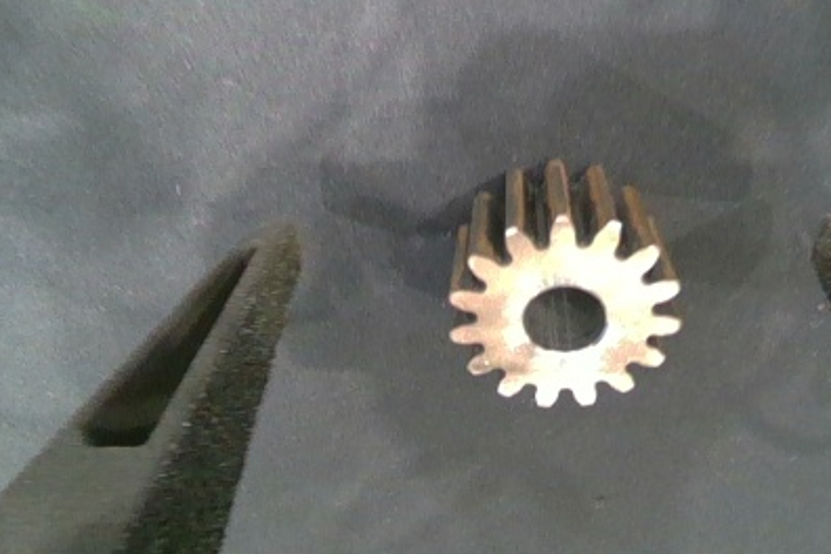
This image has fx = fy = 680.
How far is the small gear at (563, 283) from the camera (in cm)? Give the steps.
Actual size ≈ 4.4 cm
Opposite edges: (557, 160), (569, 390)
Size in the image = √((569 − 557)² + (390 − 160)²) = 230 px
Distance = focal length × actual size / size in the image = 680 × 4.4 / 230 = 13.0 cm
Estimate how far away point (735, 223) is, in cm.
14.3
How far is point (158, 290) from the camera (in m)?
0.154
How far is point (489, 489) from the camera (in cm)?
18.7
